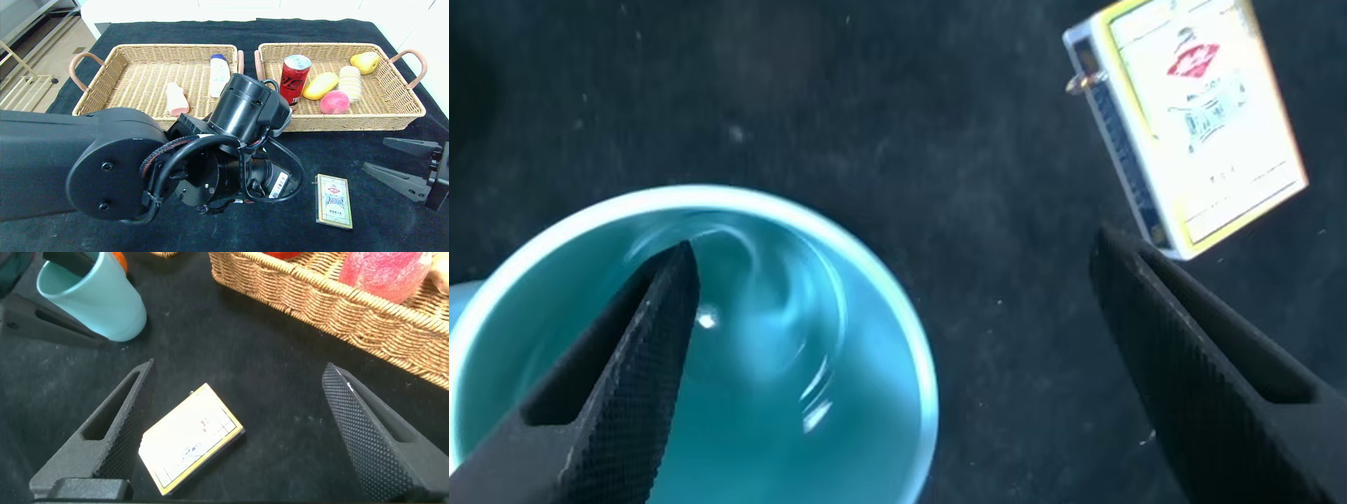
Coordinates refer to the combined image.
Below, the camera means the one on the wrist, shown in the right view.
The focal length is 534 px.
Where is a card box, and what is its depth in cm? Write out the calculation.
Location: (1190, 116)
Opposite edges: (1111, 152), (1272, 70)
Apparent size = sqrt((1272 - 1111)^2 + (152 - 70)^2) = 181 px
Real size: about 6.7 cm
Distance = focal length * real size / apparent size = 534 * 6.7 / 181 = 19.8 cm
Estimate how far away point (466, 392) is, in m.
0.09
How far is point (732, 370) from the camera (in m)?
0.17
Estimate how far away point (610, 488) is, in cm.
8.0
